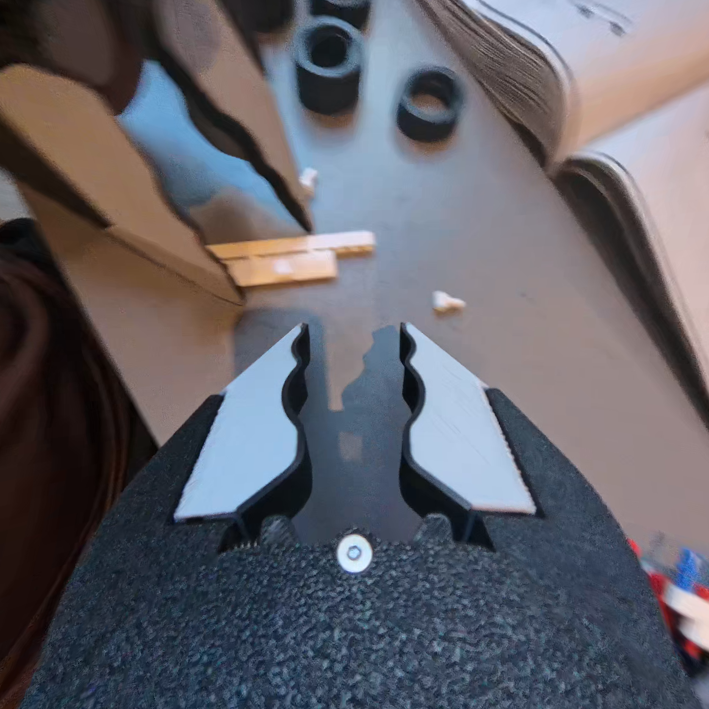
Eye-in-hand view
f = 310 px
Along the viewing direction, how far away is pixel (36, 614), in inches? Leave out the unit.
7.4
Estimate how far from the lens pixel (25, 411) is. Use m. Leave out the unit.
0.186
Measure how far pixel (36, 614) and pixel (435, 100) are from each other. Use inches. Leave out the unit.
16.2
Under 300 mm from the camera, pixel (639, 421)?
yes
